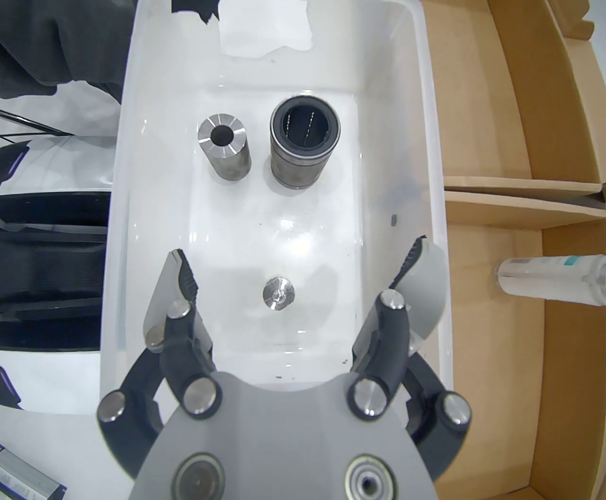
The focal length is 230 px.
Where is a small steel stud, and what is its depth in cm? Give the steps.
Location: (279, 293)
Edge pixels: (264, 302), (291, 284)
Size in pixels = √((291 − 264)² + (302 − 284)²) = 32 px
Real size ≈ 2.5 cm
Distance = focal length × real size ÷ size in pixels = 230 × 2.5 ÷ 32 = 18.0 cm
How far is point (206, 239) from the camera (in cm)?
21.8
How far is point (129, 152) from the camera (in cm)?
12.4
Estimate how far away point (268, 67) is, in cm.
21.1
